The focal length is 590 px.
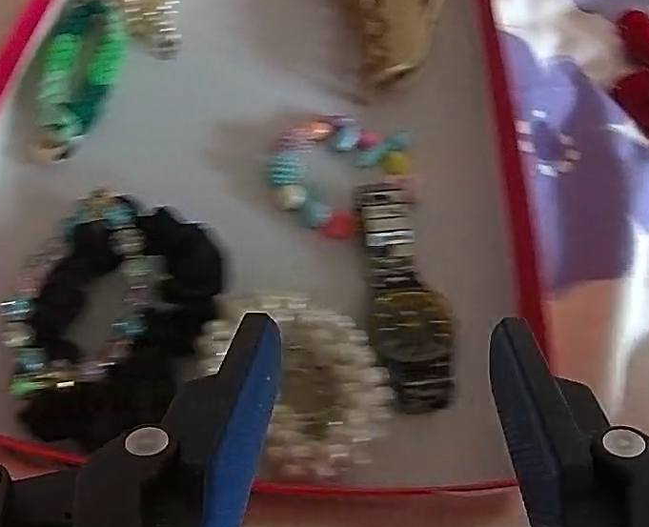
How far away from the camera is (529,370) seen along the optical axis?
9.3 centimetres

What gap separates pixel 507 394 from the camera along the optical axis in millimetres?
97

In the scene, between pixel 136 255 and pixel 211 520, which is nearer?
pixel 211 520

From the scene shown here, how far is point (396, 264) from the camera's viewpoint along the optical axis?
216mm

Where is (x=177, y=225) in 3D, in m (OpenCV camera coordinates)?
(-0.049, -0.012, 0.191)

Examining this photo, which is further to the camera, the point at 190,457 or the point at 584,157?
the point at 584,157

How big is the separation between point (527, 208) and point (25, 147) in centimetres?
19.7

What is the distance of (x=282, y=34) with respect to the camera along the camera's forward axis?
26.3 centimetres

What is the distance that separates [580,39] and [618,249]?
0.164 metres

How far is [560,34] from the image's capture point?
32.7 cm

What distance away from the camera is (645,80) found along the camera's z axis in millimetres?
306

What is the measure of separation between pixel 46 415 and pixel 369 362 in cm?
10.1

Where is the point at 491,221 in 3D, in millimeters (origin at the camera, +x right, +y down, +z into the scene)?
(68, -16, 233)

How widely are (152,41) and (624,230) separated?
0.234 metres

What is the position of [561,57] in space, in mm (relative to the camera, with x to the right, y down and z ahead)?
(141, -121, 317)

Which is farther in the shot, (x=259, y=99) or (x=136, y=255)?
(x=259, y=99)

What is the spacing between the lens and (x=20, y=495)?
7.6 cm

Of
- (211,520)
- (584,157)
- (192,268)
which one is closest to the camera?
(211,520)

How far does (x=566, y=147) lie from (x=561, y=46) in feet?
0.292

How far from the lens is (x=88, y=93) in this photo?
214 millimetres

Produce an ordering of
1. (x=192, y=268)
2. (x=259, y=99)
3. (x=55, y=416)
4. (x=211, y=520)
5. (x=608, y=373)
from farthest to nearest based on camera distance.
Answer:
(x=259, y=99)
(x=608, y=373)
(x=192, y=268)
(x=55, y=416)
(x=211, y=520)

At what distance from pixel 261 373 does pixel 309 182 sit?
0.137 m

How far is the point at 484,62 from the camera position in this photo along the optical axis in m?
0.266
